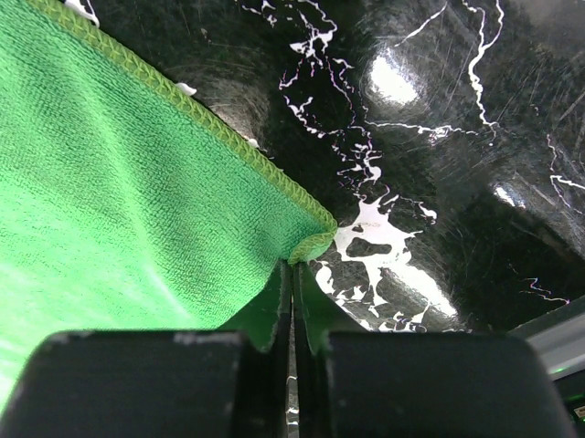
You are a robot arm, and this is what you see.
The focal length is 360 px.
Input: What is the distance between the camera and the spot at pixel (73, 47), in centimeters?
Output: about 10.0 cm
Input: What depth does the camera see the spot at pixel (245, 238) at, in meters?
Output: about 0.140 m
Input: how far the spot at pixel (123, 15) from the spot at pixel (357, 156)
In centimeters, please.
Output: about 8.1 cm
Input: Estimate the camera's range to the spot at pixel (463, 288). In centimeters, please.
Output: about 15.6 cm
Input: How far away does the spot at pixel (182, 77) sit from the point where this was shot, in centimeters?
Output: about 10.8 cm
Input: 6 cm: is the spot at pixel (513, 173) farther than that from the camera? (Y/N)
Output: Y
